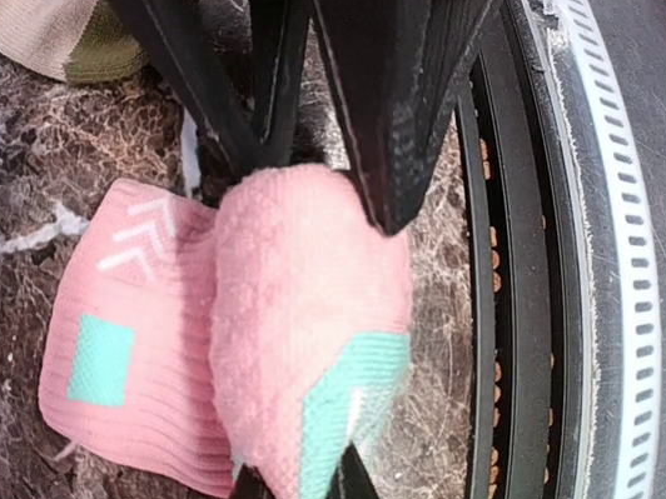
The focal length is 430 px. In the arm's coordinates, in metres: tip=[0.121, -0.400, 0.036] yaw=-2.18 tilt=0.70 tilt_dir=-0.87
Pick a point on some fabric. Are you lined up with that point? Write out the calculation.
Fabric: at (61, 31)
Going straight down, the gripper lands at: (301, 450)
Offset right in the picture ~ -0.078 m
Offset up in the picture ~ 0.125 m
Picture right, in the arm's axes = (cos(yaw), sin(yaw)) = (cos(-2.18), sin(-2.18)) = (-0.572, -0.820)
Picture up, in the arm's axes = (-sin(yaw), cos(yaw)) = (0.820, -0.572)
Move = offset right * picture right + offset up * picture up = -0.078 * (-0.572, -0.820) + 0.125 * (0.820, -0.572) = (0.147, -0.008) m
New position = tip + move = (0.121, -0.400) + (0.147, -0.008) = (0.268, -0.408) m
Distance to move = sqrt(0.147**2 + (-0.008)**2) = 0.147 m
Lined up (within 0.02 m)? 0.147 >= 0.02, so no
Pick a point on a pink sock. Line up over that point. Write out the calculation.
Pink sock: at (125, 388)
Going straight down, the gripper lands at: (301, 450)
Offset right in the picture ~ -0.042 m
Offset up in the picture ~ 0.013 m
Picture right, in the arm's axes = (cos(yaw), sin(yaw)) = (cos(-2.18), sin(-2.18)) = (-0.572, -0.820)
Picture up, in the arm's axes = (-sin(yaw), cos(yaw)) = (0.820, -0.572)
Move = offset right * picture right + offset up * picture up = -0.042 * (-0.572, -0.820) + 0.013 * (0.820, -0.572) = (0.035, 0.027) m
New position = tip + move = (0.121, -0.400) + (0.035, 0.027) = (0.156, -0.373) m
Distance to move = sqrt(0.035**2 + 0.027**2) = 0.044 m
Already lined up (within 0.02 m)? 0.044 >= 0.02, so no
